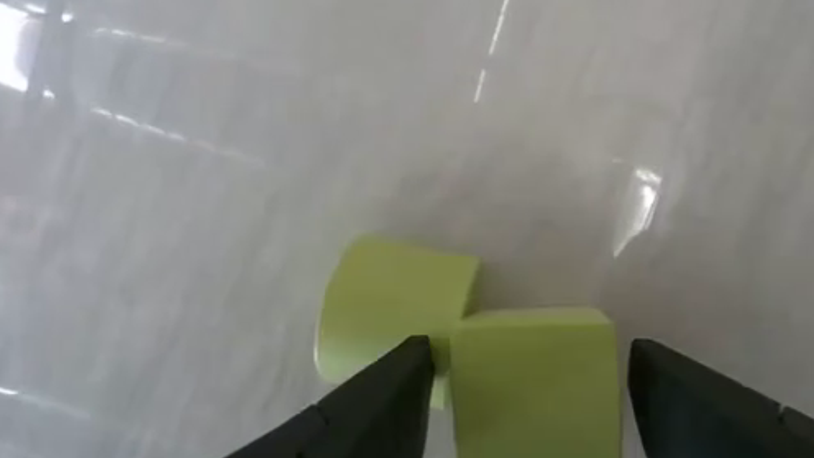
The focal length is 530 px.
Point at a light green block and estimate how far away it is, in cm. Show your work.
Position in the image: (535, 391)
Opposite edges: (453, 397), (619, 397)
Size in pixels = 619 - 453 = 166 px
Actual size ≈ 3.1 cm
Distance from the camera = focal length · actual size / size in pixels = 530 · 3.1 / 166 = 9.9 cm
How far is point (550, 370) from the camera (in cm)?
10.1
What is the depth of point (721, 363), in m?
0.13
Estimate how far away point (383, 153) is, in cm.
13.6
